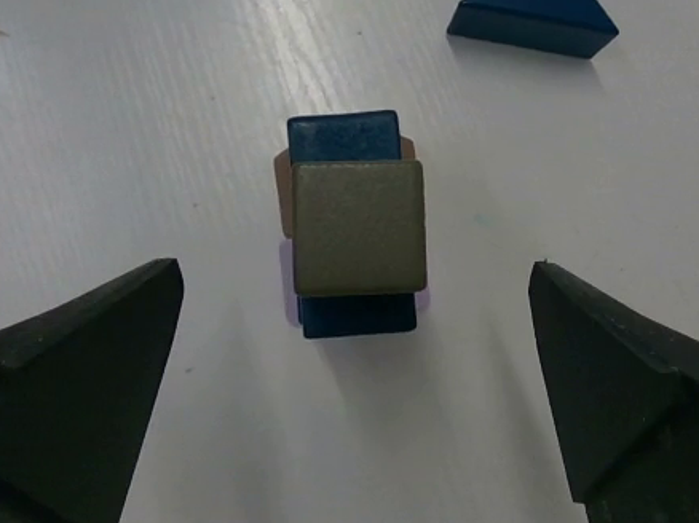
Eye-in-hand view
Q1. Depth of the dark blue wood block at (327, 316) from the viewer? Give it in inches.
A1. 6.4 inches

